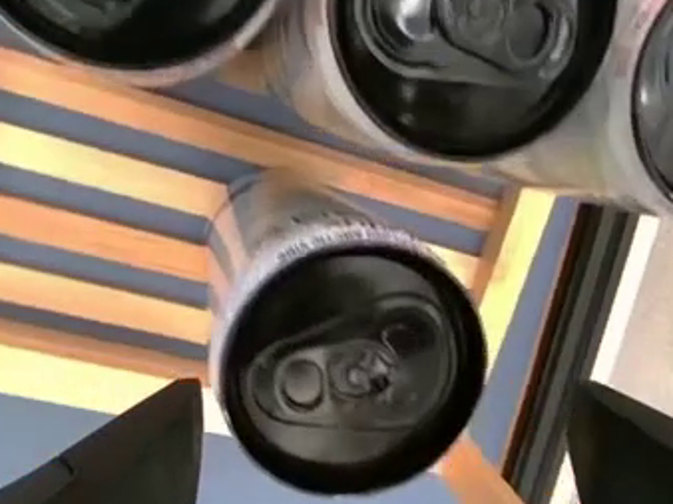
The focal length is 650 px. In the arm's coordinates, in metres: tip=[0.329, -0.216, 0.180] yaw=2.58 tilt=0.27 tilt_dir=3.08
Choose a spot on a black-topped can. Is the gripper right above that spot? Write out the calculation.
Black-topped can: at (353, 361)
Spot straight below the gripper: (371, 386)
Error right in the image ≈ -0.004 m
Error up in the image ≈ 0.005 m
Image right, in the arm's axes = (cos(yaw), sin(yaw)) = (cos(2.58), sin(2.58)) = (-0.846, 0.533)
Image up, in the arm's axes = (-sin(yaw), cos(yaw)) = (-0.533, -0.846)
Move = error right * image right + error up * image up = -0.004 * (-0.846, 0.533) + 0.005 * (-0.533, -0.846) = (0.001, -0.006) m
New position = tip + move = (0.329, -0.216) + (0.001, -0.006) = (0.330, -0.222) m
Distance to move = sqrt(0.001^2 + (-0.006)^2) = 0.006 m
Lined up (within 0.02 m)? 0.006 < 0.02, so yes
